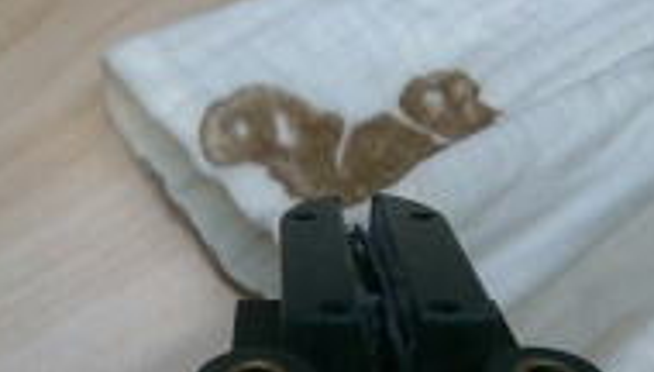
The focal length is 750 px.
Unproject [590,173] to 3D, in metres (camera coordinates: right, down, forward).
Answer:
(0.060, -0.002, 0.174)

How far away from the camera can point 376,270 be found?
0.103m

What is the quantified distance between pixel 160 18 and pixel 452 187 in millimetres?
94

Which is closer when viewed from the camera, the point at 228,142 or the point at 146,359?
the point at 146,359

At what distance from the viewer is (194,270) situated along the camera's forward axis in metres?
0.160

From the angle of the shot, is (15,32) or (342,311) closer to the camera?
(342,311)

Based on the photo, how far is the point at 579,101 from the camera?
178mm

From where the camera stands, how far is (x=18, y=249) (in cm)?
16.0

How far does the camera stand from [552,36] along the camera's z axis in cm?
20.3

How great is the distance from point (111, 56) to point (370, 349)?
12.4cm

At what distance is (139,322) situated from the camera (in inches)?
6.01

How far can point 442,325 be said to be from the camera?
82mm

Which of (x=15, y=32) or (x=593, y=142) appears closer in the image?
(x=593, y=142)

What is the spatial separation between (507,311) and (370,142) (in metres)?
0.050

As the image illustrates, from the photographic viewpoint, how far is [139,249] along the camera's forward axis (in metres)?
0.162

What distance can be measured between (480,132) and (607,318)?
49 millimetres

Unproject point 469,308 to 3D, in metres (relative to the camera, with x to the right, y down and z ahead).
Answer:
(0.016, 0.014, 0.084)
